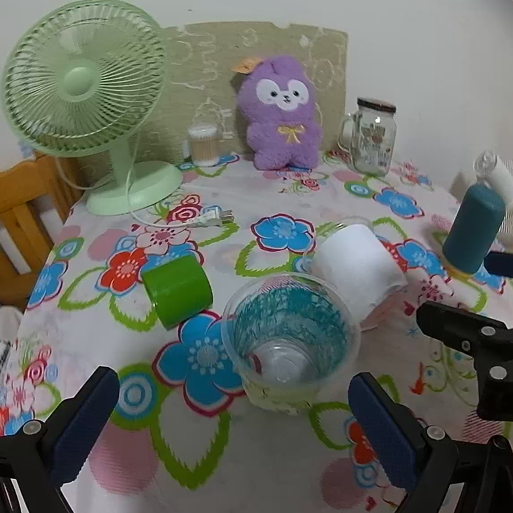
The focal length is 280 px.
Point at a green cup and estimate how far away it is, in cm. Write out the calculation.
Position in the image: (178, 289)
Edge pixels: (151, 303), (207, 276)
Span in pixels = sqrt((207 - 151)**2 + (303 - 276)**2) = 62 px
Real span ~ 4.9 cm
Depth = focal length * real span / span in pixels = 280 * 4.9 / 62 = 22.1 cm
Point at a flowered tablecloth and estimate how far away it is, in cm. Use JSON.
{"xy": [210, 484], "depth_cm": 14.8}
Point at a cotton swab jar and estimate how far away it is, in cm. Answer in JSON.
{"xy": [204, 145], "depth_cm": 44.3}
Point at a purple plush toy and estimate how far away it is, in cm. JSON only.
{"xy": [283, 112], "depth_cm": 37.4}
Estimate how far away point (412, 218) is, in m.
0.331
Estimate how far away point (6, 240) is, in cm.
51.4
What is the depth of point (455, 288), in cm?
23.8
